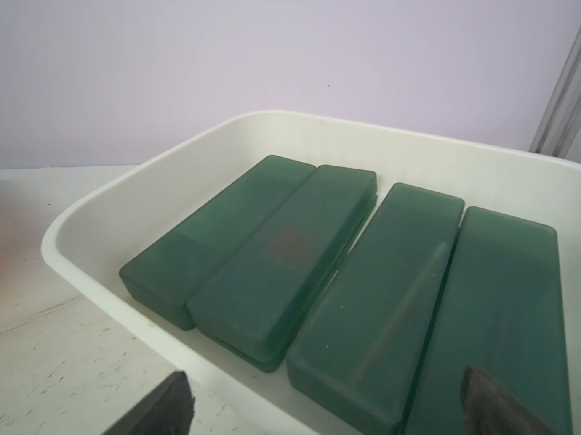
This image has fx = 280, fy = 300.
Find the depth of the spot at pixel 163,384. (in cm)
Roughly 8.9 cm.
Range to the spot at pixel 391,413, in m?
It's about 0.131 m away.
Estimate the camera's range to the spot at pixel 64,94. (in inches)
It's roughly 16.5 in from the lens.
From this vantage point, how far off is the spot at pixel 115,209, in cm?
I'd say 24.0 cm.
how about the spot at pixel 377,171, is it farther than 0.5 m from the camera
No.
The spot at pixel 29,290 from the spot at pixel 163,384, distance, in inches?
The distance is about 10.0 in.
